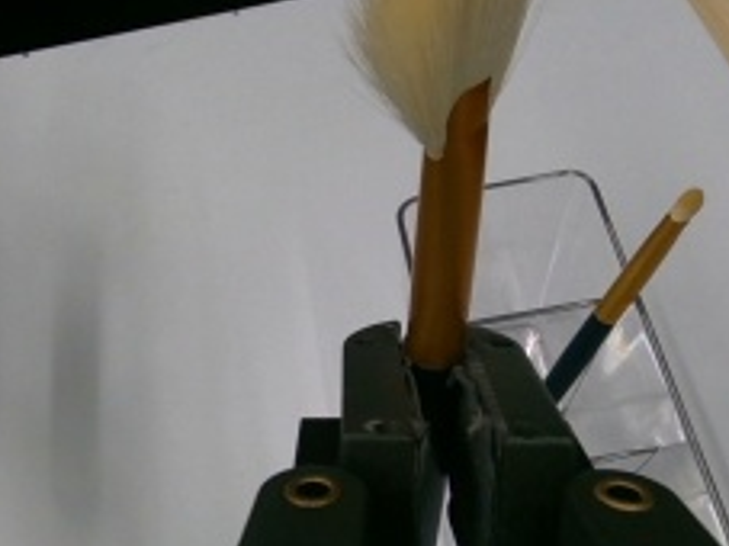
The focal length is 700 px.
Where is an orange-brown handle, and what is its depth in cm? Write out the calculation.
Position in the image: (447, 245)
Edge pixels: (435, 368), (460, 97)
Span in the image = sqrt((460 - 435)**2 + (368 - 97)**2) = 272 px
True span ~ 3.6 cm
Depth = focal length * true span / span in the image = 700 * 3.6 / 272 = 9.3 cm
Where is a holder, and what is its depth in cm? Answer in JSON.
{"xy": [640, 425], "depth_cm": 20.3}
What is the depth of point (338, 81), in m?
0.38
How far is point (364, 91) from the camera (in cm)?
37.6
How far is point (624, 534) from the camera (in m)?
0.06
